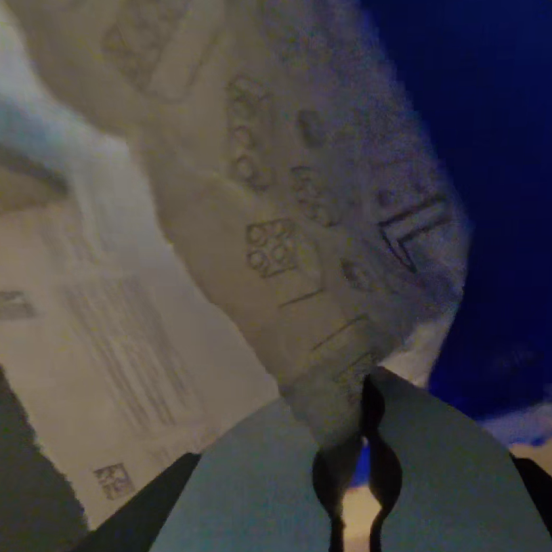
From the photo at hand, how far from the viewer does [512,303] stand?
0.467 ft

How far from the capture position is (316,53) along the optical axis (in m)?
0.102

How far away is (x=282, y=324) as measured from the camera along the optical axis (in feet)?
0.294

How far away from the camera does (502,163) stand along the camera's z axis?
5.89 inches

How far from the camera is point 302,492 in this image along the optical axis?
0.266 ft

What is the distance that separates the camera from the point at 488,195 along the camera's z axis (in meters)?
0.146

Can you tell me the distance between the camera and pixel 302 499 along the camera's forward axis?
3.11 inches
